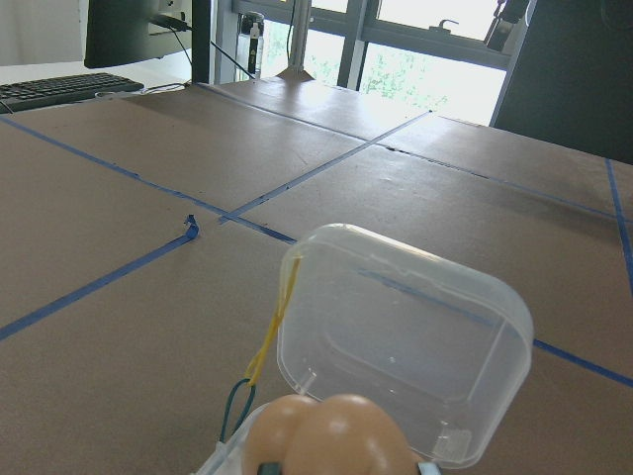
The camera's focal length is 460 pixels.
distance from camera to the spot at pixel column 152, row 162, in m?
Roughly 0.581m from the viewpoint.

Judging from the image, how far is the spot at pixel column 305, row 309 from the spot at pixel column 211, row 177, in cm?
Around 38.9cm.

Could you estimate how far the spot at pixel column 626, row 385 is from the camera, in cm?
34.9cm from the camera.

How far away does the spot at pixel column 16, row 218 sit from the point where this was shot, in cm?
Estimated at 41.8cm.

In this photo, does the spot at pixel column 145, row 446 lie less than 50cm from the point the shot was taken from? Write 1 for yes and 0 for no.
1

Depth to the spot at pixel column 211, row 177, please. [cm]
56.9cm, roughly.

